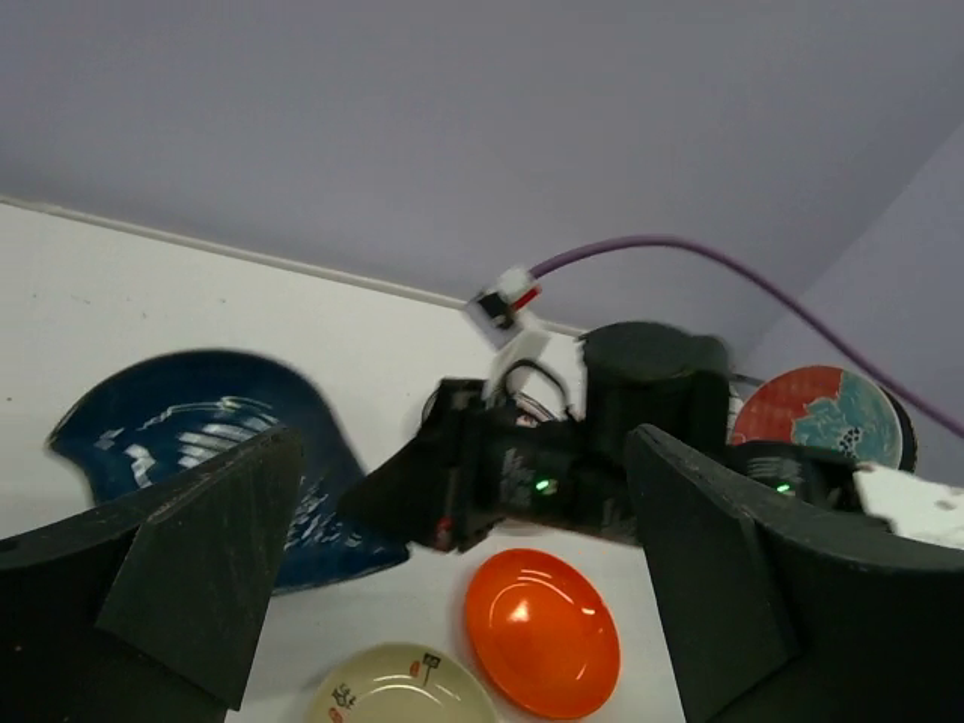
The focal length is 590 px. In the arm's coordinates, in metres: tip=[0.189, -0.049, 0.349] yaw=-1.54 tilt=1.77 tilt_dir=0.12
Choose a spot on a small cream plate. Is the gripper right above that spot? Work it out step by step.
Small cream plate: pixel (396, 681)
Going straight down, the gripper lands: below the picture
Error right in the picture ≈ 0.086 m
Error up in the picture ≈ 0.089 m
Picture right, in the arm's axes = (cos(yaw), sin(yaw)) = (cos(-1.54), sin(-1.54)) = (0.031, -1.000)
Picture up, in the arm's axes = (-sin(yaw), cos(yaw)) = (1.000, 0.031)
Move = error right * picture right + error up * picture up = 0.086 * (0.031, -1.000) + 0.089 * (1.000, 0.031) = (0.092, -0.083) m
New position = tip + move = (0.189, -0.049) + (0.092, -0.083) = (0.281, -0.132) m
Distance to move = sqrt(0.092^2 + (-0.083)^2) = 0.124 m
Lined up (within 0.02 m)? 0.124 >= 0.02, so no
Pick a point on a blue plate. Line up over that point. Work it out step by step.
Blue plate: pixel (172, 410)
Going straight down, the gripper lands: below the picture
Error right in the picture ≈ -0.113 m
Error up in the picture ≈ 0.155 m
Picture right, in the arm's axes = (cos(yaw), sin(yaw)) = (cos(-1.54), sin(-1.54)) = (0.031, -1.000)
Picture up, in the arm's axes = (-sin(yaw), cos(yaw)) = (1.000, 0.031)
Move = error right * picture right + error up * picture up = -0.113 * (0.031, -1.000) + 0.155 * (1.000, 0.031) = (0.151, 0.118) m
New position = tip + move = (0.189, -0.049) + (0.151, 0.118) = (0.340, 0.069) m
Distance to move = sqrt(0.151^2 + 0.118^2) = 0.192 m
Lined up already (within 0.02 m)? 0.192 >= 0.02, so no
